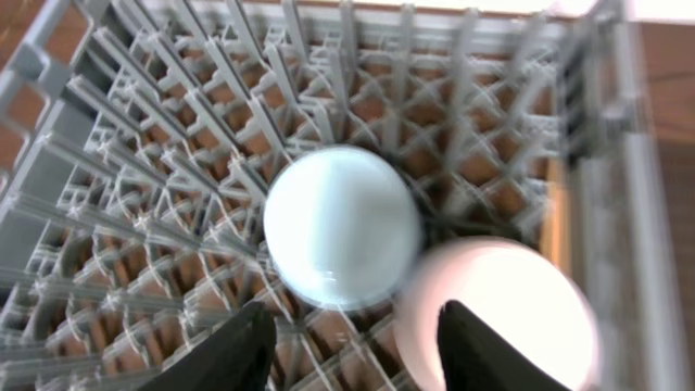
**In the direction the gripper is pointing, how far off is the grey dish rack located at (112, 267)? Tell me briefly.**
18.3 centimeters more.

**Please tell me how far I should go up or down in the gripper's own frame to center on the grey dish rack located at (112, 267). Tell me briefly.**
Move 12.4 centimeters down.

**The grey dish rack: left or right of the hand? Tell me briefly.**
The grey dish rack? left.

